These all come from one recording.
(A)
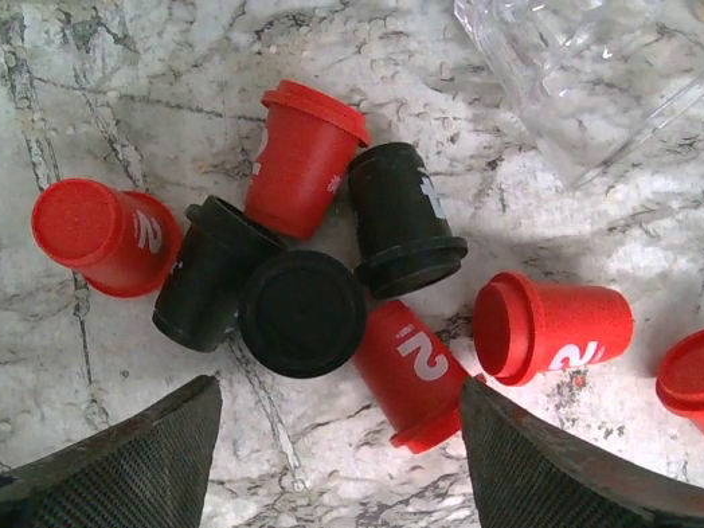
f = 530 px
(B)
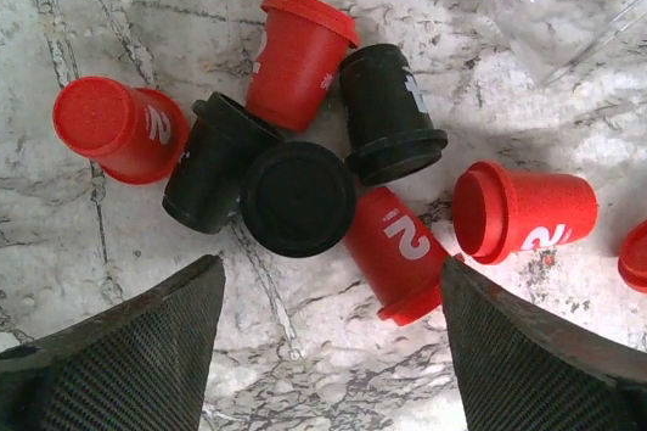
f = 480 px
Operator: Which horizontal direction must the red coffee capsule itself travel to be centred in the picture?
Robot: Right
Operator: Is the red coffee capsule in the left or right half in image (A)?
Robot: Left
